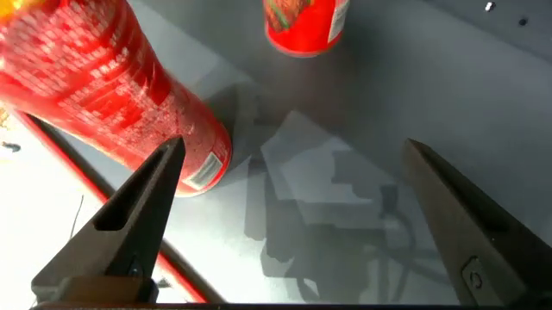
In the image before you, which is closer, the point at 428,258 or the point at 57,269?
the point at 57,269

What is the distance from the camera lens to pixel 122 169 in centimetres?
22.4

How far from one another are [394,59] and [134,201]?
9.20 inches

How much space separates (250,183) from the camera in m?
0.214

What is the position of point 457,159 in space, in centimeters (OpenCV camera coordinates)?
(13.7, 0.5, 21.0)

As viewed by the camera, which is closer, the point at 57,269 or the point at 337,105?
the point at 57,269

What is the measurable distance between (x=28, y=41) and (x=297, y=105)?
7.02 inches

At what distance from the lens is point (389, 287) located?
185 mm

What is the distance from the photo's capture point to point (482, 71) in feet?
0.770

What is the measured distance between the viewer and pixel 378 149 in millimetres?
217

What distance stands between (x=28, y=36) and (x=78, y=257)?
2.54 inches

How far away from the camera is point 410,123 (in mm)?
222

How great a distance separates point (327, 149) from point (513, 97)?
0.158 m

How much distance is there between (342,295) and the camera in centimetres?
18.5

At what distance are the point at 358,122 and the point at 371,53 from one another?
6.9 cm

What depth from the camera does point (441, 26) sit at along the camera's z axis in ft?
0.812

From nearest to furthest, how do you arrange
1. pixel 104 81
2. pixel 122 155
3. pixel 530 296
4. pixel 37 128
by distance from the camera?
pixel 530 296
pixel 104 81
pixel 122 155
pixel 37 128

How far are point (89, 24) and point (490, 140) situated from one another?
0.848 feet

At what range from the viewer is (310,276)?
0.190 meters

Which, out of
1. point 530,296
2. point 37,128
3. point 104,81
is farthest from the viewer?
point 37,128

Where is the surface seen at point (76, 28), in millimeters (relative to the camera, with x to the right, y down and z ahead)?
(-62, -39, 86)

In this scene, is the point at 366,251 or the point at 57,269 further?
the point at 366,251

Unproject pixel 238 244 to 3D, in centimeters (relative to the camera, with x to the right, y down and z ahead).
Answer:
(-2.7, 6.5, 20.0)
